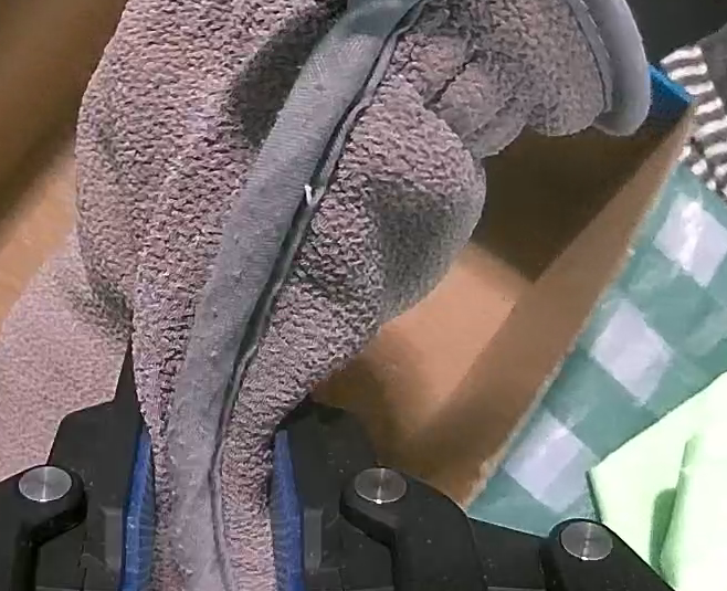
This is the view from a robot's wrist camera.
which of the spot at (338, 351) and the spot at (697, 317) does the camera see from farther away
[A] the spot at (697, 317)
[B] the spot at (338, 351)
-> [A] the spot at (697, 317)
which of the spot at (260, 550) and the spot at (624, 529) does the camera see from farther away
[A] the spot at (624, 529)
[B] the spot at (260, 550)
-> [A] the spot at (624, 529)
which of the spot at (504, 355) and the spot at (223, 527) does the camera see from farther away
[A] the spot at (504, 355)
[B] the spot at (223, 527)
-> [A] the spot at (504, 355)
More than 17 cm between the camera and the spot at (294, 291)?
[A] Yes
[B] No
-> [B] No
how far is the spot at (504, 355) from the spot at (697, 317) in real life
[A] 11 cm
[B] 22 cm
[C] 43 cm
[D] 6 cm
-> [A] 11 cm
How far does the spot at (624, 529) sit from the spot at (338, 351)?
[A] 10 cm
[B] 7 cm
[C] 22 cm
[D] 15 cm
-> [C] 22 cm
